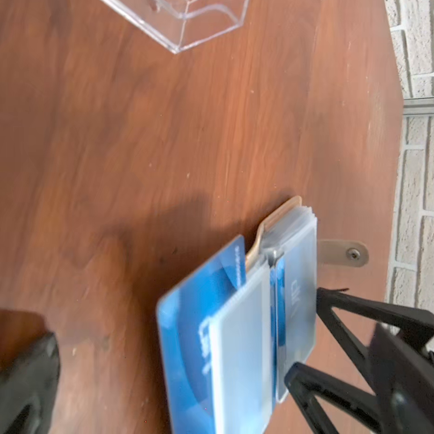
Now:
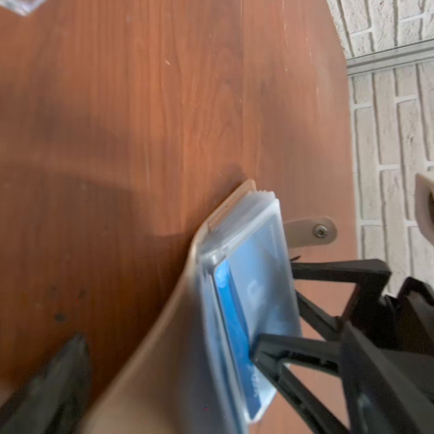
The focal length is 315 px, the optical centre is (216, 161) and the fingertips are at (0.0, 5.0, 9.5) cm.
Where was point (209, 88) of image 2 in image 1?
[278, 114]
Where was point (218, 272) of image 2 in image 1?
[278, 266]
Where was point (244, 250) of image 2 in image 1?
[294, 253]
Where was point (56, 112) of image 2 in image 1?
[181, 121]
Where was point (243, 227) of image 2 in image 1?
[293, 234]
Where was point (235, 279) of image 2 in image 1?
[285, 275]
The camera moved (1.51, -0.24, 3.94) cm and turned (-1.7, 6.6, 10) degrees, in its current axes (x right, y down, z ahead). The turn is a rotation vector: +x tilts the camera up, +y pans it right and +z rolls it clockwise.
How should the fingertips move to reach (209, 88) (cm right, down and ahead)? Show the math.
Same point in image 1: (278, 114)
Lens distortion: small
Corrected for the turn = (278, 114) rotated by (1.7, -6.6, -10) degrees = (232, 98)
Shift in x = 232 - 209 = 23 px
Pixels from centre = 232 - 216 = 16 px
Depth = (focal length * move right - pixels from centre * move ahead) / shift = (315 * 1.51 - 16 * 3.94) / 23 = (475.65 - 63.04) / 23 = 412.61 / 23 = 17.9 cm
Right of the camera ≈ -0.4 cm
Down from the camera ≈ -3.9 cm
From the fingertips = (right, down, depth) - fingertips = (-0.4, -3.9, 17.9) - (0.0, 5.0, 9.5) = (-0.4, -8.9, 8.4) cm
Would closing now pinch that exact spot? no
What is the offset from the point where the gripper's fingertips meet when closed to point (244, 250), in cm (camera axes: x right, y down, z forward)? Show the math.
Same point in image 1: (294, 253)
Lens distortion: small, but non-square pixels can throw off triangulation
Depth by eye ≈ 15.9 cm
Right of the camera ≈ 1.4 cm
Down from the camera ≈ 4.2 cm
From the fingertips = (right, down, depth) - fingertips = (1.4, 4.2, 15.9) - (0.0, 5.0, 9.5) = (1.4, -0.8, 6.4) cm
Would closing now pinch that exact spot? no
